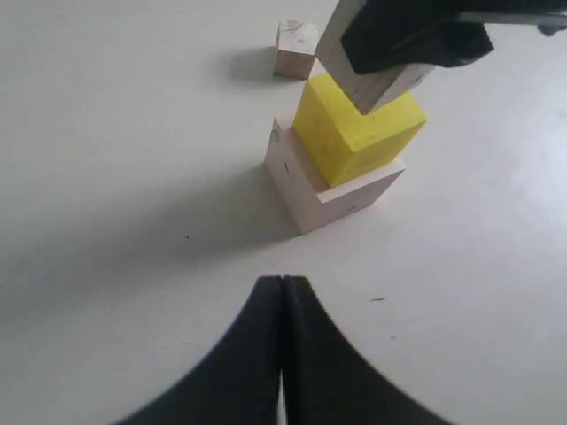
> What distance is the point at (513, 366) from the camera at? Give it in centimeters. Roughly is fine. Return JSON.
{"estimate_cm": 37}
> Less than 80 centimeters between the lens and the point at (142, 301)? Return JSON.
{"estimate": true}
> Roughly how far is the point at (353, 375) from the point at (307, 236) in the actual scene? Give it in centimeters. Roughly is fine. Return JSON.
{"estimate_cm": 32}
